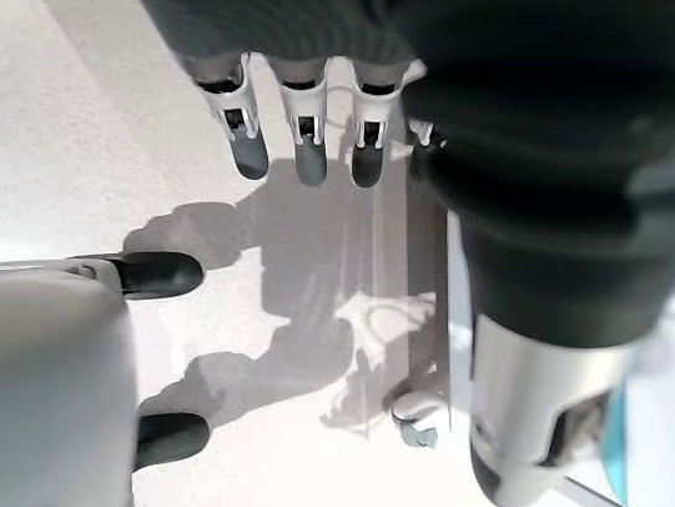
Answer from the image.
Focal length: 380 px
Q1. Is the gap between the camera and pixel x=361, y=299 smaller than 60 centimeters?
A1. No.

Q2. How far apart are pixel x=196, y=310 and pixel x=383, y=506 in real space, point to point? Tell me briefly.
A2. Looks like 52.9 centimeters.

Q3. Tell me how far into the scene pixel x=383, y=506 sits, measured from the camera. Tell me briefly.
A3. Estimated at 71.7 centimeters.

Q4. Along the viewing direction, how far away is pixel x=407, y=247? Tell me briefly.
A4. Close to 76.1 centimeters.

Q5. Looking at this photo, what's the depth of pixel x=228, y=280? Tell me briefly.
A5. That's 63.7 centimeters.

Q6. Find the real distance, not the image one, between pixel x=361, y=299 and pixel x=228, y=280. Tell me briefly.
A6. Best guess: 24.8 centimeters.

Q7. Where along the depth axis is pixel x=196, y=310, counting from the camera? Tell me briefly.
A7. Approximately 61.5 centimeters.

